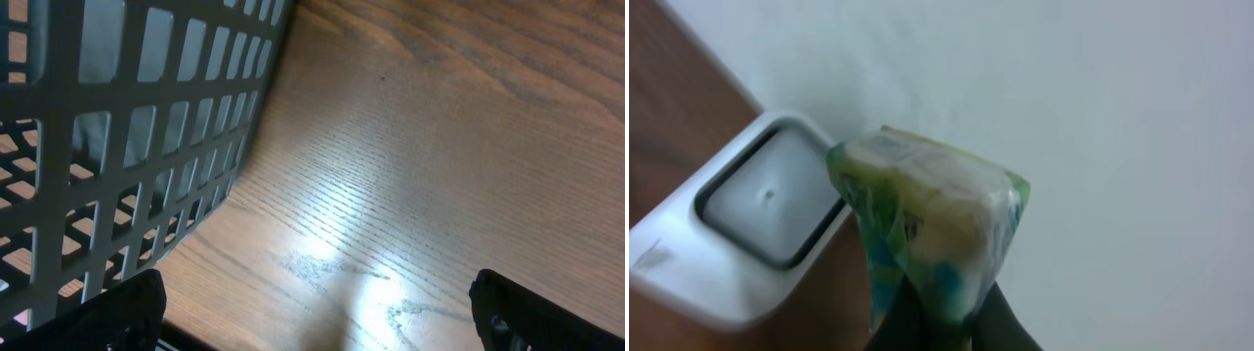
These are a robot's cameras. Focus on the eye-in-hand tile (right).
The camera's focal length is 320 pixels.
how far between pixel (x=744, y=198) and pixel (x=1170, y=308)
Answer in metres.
0.350 m
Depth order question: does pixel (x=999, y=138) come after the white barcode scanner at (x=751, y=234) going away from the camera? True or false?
true
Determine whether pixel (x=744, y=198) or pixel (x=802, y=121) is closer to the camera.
pixel (x=744, y=198)
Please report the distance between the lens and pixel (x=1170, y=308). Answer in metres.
0.278 m
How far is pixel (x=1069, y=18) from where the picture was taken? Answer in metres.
0.179 m
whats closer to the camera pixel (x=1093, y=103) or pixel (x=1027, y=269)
pixel (x=1093, y=103)
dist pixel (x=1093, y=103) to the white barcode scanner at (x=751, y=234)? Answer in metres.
0.227 m
